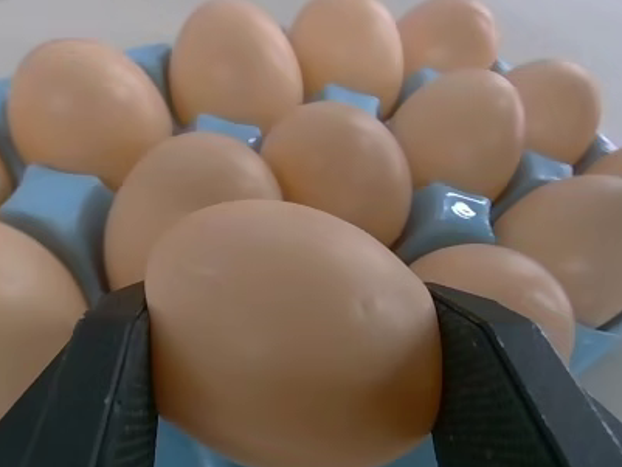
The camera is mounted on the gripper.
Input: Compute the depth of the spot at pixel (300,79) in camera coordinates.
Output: Depth: 18.7 centimetres.
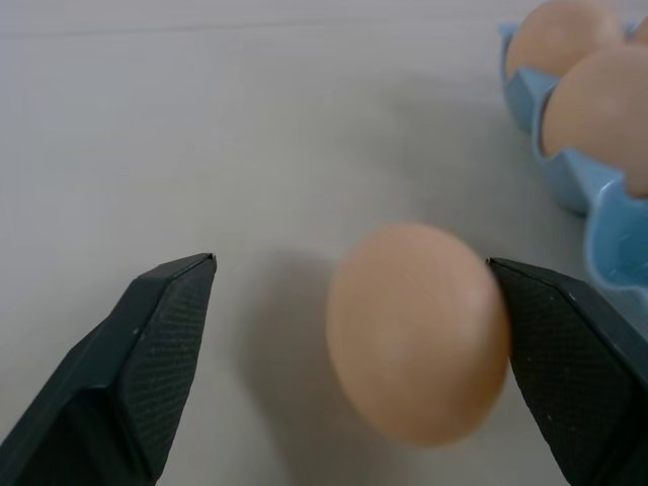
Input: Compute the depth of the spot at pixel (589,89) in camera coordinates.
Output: Depth: 12.5 centimetres.
